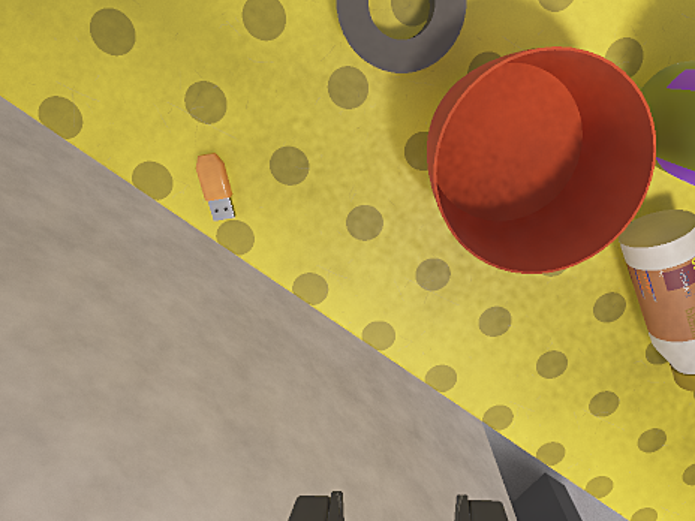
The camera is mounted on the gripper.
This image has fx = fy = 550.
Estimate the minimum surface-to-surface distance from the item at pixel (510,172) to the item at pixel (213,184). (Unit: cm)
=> 11 centimeters
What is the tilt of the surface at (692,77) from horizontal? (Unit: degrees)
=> 88°
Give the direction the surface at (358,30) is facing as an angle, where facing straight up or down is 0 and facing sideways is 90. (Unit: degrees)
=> 0°
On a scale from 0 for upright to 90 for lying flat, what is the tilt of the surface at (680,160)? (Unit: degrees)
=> 2°
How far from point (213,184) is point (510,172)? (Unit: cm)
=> 17 centimeters
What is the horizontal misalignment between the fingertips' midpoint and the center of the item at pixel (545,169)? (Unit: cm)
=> 9 centimeters
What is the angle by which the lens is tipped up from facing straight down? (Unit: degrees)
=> 20°
